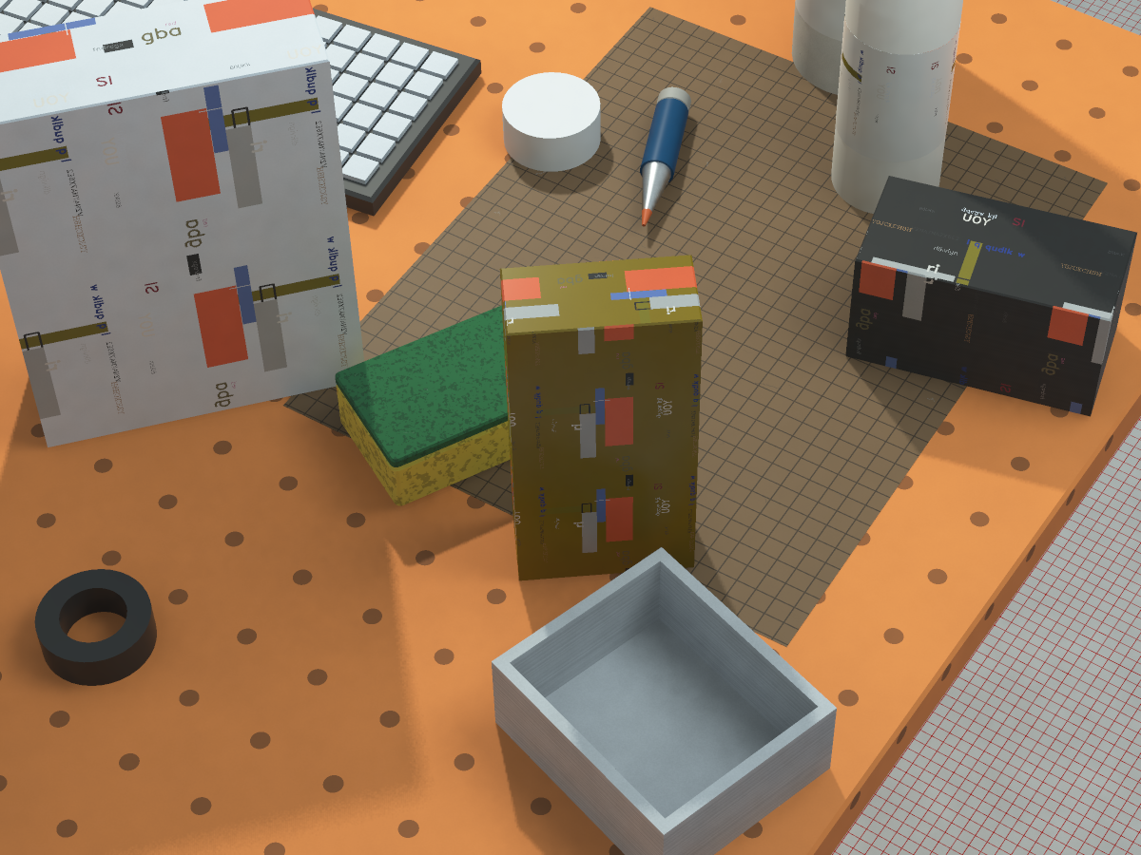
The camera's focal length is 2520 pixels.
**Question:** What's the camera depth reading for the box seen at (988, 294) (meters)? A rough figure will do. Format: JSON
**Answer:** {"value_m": 1.2}

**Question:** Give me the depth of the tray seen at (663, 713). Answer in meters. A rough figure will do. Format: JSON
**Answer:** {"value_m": 1.2}

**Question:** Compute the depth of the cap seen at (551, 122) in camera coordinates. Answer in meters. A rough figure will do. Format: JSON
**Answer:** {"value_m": 1.4}

